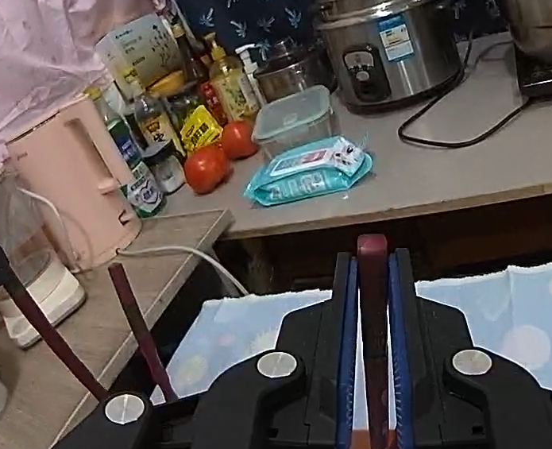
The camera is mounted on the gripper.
the spot at <462, 44> vs the spot at <290, 189> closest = the spot at <290, 189>
farther-by the spot at <529, 46> vs the spot at <453, 198> = 94mm
farther target (the spot at <27, 251>, the spot at <361, 67>) = the spot at <361, 67>
the spot at <380, 214> z-depth = 620mm
distance the spot at <290, 189> to the spot at <361, 67> = 272mm
